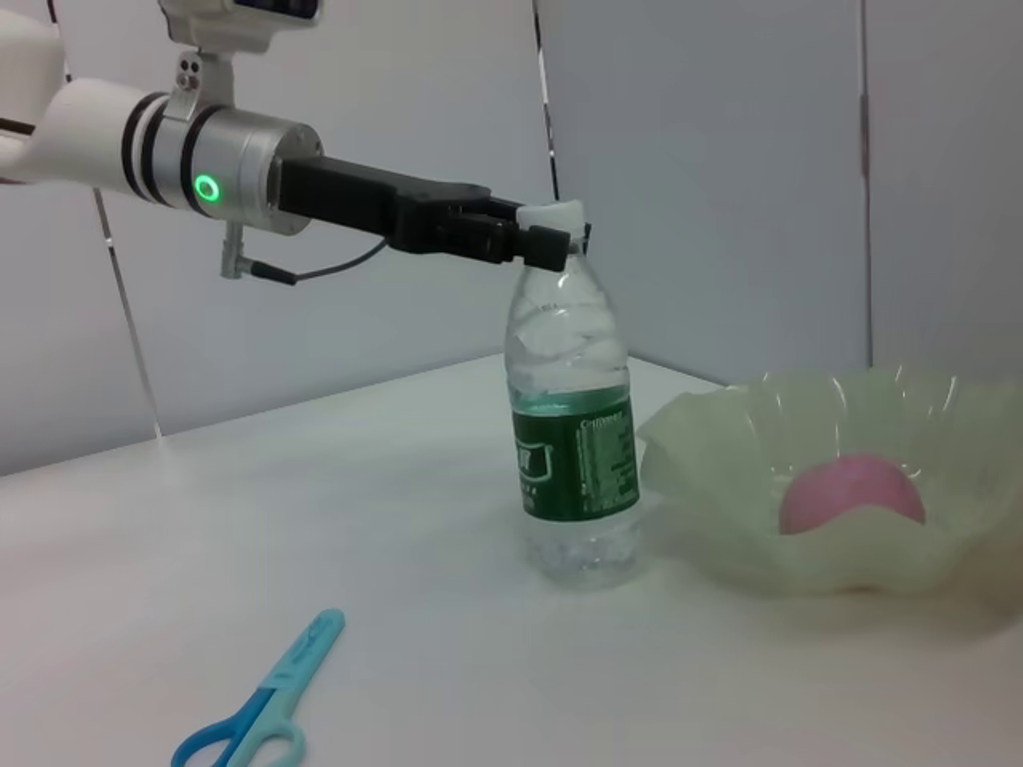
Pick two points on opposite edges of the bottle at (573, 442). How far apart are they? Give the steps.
True span ≈ 18.9 cm
Endpoints: (553, 205), (585, 585)
Apparent span = √((585 - 553)² + (585 - 205)²) = 381 px
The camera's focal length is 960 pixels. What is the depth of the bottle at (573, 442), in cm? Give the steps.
Distance = focal length × true span / apparent span = 960 × 18.9 / 381 = 47.6 cm
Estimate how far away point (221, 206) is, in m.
0.471
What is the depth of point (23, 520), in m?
0.663
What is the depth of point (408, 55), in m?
0.839
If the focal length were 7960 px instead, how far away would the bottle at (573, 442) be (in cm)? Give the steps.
Distance = focal length × true span / apparent span = 7960 × 18.9 / 381 = 394.9 cm
